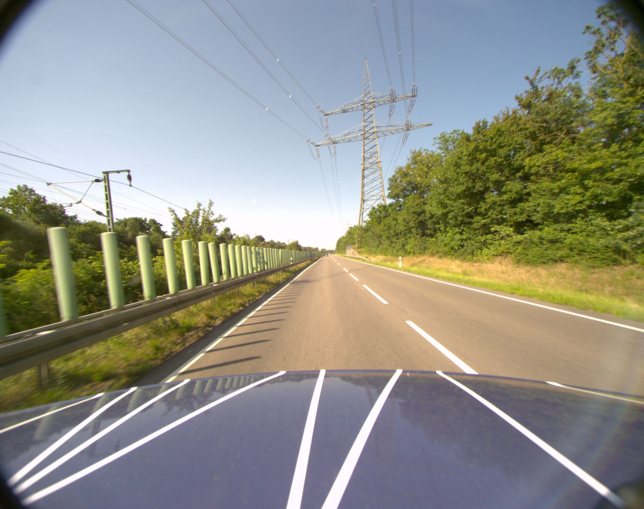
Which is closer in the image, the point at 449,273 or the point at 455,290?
the point at 455,290

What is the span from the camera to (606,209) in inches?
339

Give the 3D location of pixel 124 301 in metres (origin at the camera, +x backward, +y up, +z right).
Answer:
(-6.47, -1.26, -5.69)

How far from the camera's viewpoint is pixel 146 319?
373 cm

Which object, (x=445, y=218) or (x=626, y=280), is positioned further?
(x=445, y=218)

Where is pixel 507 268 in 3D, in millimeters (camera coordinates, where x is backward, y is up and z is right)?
(-12276, -600, 10023)

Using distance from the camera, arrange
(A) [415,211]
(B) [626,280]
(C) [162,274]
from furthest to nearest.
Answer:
(A) [415,211] > (B) [626,280] > (C) [162,274]

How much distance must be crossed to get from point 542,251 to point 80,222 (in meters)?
54.2

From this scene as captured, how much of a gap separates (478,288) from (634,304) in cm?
385

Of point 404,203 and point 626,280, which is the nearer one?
point 626,280

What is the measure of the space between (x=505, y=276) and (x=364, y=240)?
51.8 m

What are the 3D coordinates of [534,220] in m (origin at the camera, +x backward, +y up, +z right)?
(-12.17, 1.94, 11.36)

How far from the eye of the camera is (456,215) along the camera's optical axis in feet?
54.7

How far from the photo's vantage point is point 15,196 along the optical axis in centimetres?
3397

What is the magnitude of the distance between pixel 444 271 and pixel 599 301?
922 centimetres

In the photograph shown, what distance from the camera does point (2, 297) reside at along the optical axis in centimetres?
446

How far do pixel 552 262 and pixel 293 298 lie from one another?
11.7 meters

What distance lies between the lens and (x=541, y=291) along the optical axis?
8439 millimetres

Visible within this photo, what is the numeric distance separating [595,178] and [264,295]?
43.8 ft

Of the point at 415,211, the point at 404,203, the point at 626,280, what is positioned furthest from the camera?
the point at 404,203

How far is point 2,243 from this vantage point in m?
24.1

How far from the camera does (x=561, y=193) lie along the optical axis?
34.8 ft

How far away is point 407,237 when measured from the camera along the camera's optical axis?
2802cm
